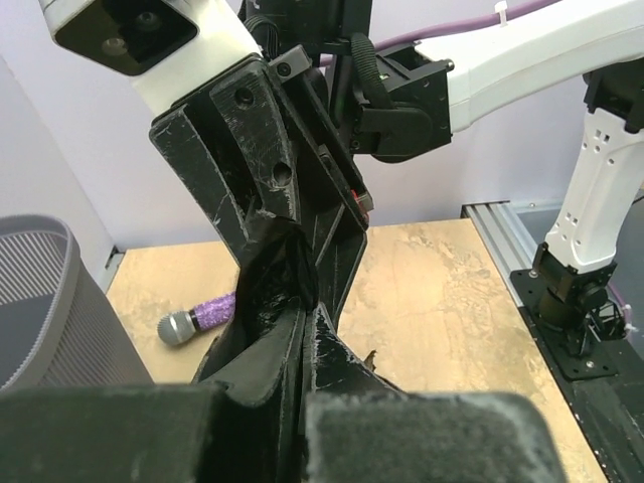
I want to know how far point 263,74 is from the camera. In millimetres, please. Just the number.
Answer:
152
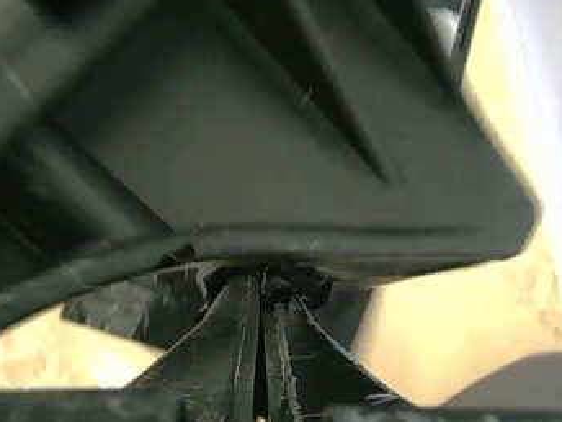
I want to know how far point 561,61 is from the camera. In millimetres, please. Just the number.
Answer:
578
